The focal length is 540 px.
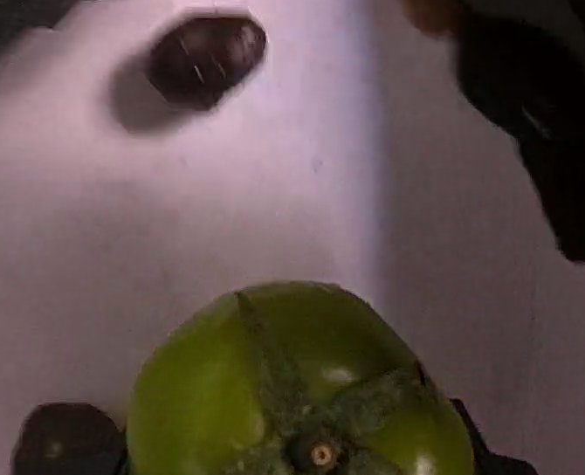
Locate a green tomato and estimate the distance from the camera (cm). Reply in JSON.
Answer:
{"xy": [300, 462], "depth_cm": 7.2}

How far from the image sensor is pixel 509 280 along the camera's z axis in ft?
0.688

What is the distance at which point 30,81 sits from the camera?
7.18 inches

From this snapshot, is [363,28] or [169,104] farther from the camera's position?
[363,28]

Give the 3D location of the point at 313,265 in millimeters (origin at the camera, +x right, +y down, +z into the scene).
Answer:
(7, 10, 196)

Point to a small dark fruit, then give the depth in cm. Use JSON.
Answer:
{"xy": [204, 60], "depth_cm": 17.1}

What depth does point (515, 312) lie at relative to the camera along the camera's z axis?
0.678ft

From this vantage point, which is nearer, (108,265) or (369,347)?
(369,347)

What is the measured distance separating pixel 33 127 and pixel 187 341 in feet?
0.446

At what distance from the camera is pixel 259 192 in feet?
0.647

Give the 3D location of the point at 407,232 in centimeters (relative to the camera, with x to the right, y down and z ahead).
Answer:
(4.4, -0.2, 20.6)

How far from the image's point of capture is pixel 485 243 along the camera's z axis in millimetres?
211

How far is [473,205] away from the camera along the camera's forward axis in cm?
21.3

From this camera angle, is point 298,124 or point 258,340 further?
point 298,124

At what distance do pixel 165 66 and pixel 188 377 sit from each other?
12.4 centimetres

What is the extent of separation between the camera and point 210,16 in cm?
17.4

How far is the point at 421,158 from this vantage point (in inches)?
8.34

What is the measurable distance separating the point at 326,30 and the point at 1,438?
20.2cm

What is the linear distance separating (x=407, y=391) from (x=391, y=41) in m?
0.176
